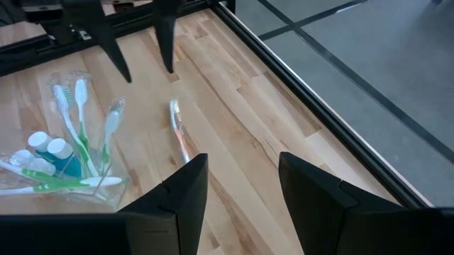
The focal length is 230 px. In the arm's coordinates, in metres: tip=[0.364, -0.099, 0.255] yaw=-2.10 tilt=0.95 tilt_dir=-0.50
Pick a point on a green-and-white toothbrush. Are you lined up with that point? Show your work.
Green-and-white toothbrush: at (114, 117)
Spot straight below the gripper: (239, 242)
Error right in the picture ≈ -0.131 m
Error up in the picture ≈ 0.097 m
Picture right, in the arm's axes = (cos(yaw), sin(yaw)) = (cos(-2.10), sin(-2.10)) = (-0.505, -0.863)
Picture up, in the arm's axes = (-sin(yaw), cos(yaw)) = (0.863, -0.505)
Move = error right × picture right + error up × picture up = -0.131 × (-0.505, -0.863) + 0.097 × (0.863, -0.505) = (0.150, 0.064) m
New position = tip + move = (0.364, -0.099) + (0.150, 0.064) = (0.514, -0.035) m
Length of the move = √(0.150² + 0.064²) = 0.163 m
Lined up (within 0.02 m)? 0.163 ≥ 0.02, so no
